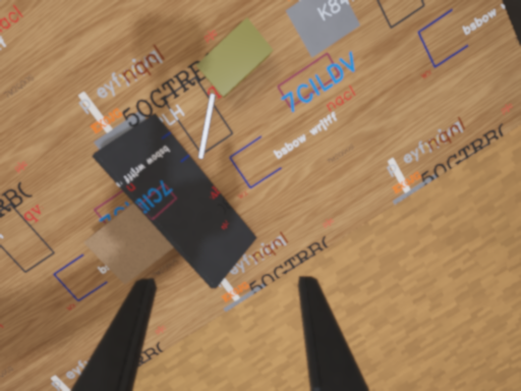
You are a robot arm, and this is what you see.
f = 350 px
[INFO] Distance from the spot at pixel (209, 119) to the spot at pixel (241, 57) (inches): 2.9 inches
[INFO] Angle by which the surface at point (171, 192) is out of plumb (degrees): 48°
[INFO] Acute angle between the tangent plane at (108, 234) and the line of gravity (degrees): 90°
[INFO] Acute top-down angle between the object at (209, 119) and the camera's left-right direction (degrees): 77°
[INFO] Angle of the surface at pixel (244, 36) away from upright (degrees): 90°
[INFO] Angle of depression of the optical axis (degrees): 76°
